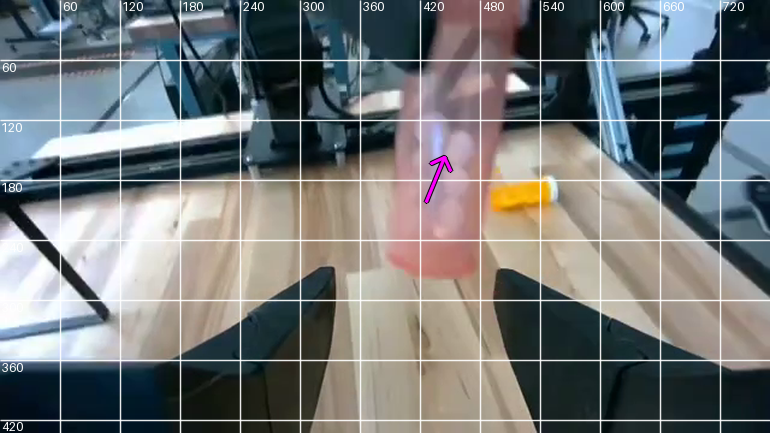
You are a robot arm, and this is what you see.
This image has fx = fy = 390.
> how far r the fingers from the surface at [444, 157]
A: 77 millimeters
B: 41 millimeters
B
